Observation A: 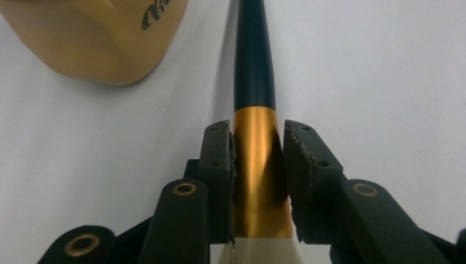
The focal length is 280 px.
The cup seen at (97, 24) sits 9.4 cm from the camera.
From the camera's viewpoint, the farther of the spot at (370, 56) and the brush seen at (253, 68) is the spot at (370, 56).
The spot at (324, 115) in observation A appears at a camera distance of 13.5 cm.
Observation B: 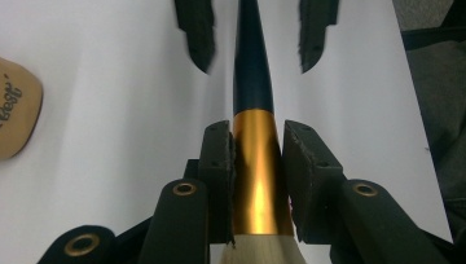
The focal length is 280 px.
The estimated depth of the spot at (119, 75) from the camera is 24.0 cm.
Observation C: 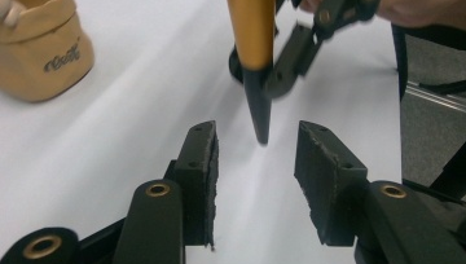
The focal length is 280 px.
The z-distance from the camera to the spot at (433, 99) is 122.2 cm.
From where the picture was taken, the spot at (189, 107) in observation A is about 13.7 cm away.
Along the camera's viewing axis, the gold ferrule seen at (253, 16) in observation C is 11.2 cm out.
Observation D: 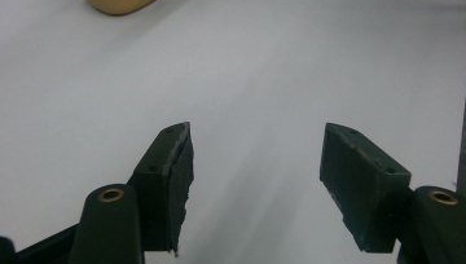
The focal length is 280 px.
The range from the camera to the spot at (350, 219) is 8.4 cm.
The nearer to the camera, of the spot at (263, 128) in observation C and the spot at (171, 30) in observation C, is the spot at (263, 128) in observation C.
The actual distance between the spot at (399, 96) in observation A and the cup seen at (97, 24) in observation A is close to 13.6 cm.
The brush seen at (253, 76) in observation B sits 10.1 cm from the camera.
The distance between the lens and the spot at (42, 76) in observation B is 25.1 cm.
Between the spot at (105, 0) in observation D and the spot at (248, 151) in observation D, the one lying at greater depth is the spot at (105, 0) in observation D.
